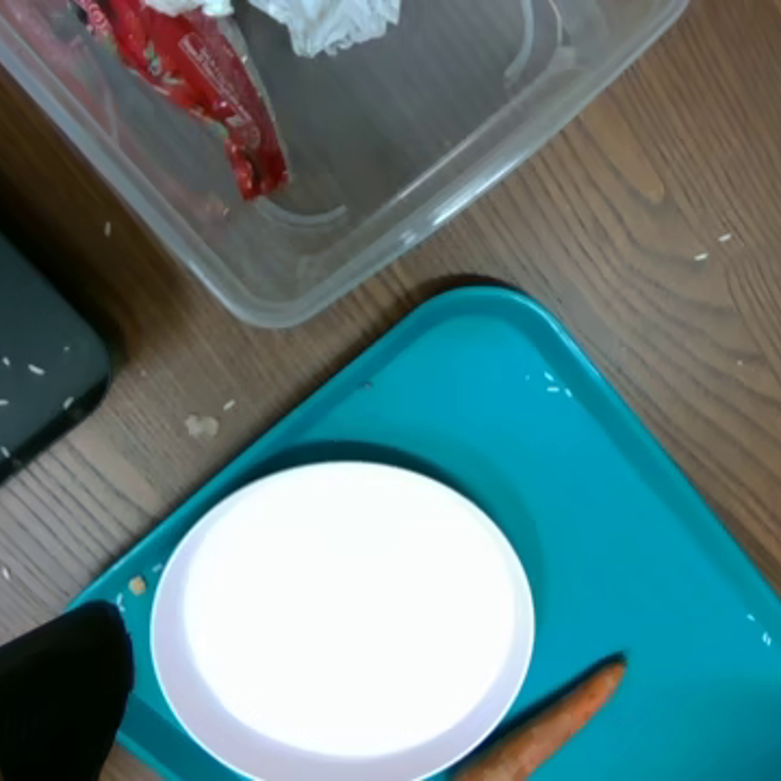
Looking at the gripper, you'd find the red wrapper at column 185, row 50 off to the left in this shot.
Horizontal move in the image needed to bring the carrot at column 532, row 745 to the red wrapper at column 185, row 50: left.
direction to move the tray at column 474, row 402 to reach the red wrapper at column 185, row 50, left or right: left
In this shot, the vertical image direction of the carrot at column 532, row 745 with respect to the tray at column 474, row 402 is down.
